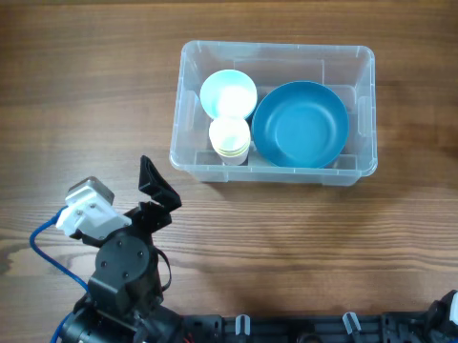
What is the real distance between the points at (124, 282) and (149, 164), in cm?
20.7
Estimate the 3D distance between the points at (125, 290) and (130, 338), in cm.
7.1
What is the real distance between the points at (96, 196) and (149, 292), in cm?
20.8
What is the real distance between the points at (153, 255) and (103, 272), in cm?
10.8
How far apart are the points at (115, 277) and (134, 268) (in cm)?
2.0
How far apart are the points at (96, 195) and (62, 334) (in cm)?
21.1
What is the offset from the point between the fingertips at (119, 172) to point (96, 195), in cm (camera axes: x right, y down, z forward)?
-3.6, 3.4, 0.4
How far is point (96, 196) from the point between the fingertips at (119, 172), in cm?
5.0
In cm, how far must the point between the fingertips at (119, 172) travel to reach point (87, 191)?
5.2
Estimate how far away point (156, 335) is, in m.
0.68
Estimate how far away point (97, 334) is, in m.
0.49
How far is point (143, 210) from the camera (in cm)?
56.1
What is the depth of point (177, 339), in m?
0.70
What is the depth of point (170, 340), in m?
0.69
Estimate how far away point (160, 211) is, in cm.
60.1
